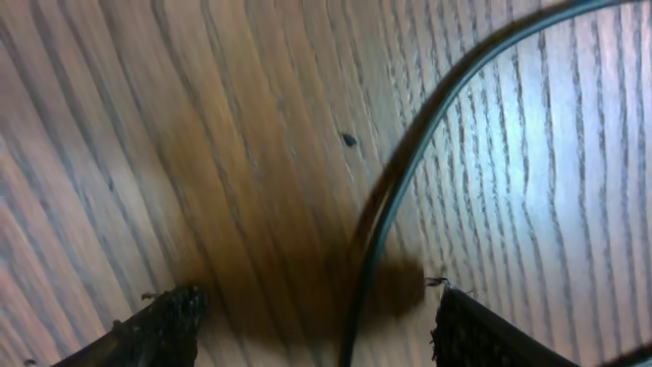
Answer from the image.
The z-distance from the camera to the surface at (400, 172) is 0.092 meters.
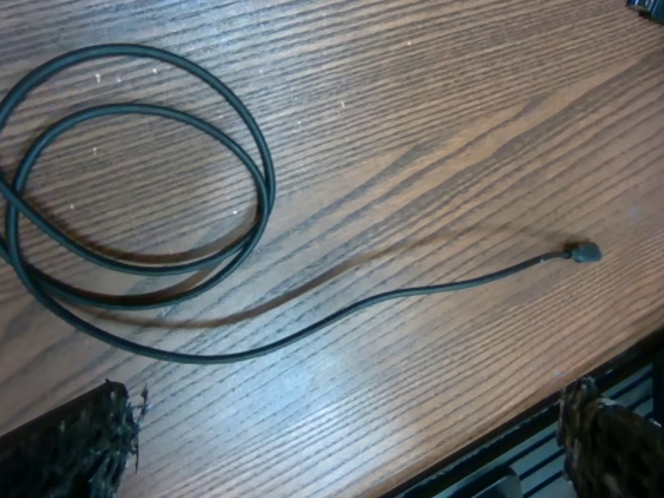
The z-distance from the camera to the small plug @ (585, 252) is 0.272 meters.
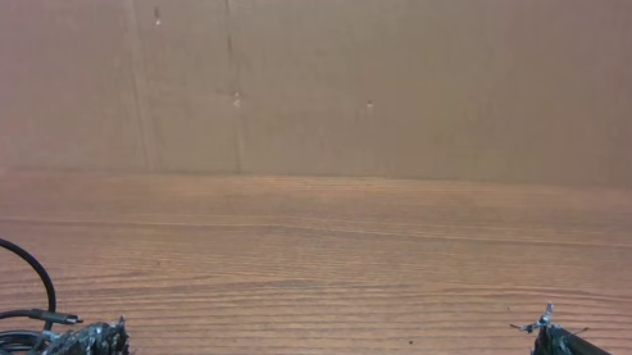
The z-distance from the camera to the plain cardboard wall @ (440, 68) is 0.556 meters.
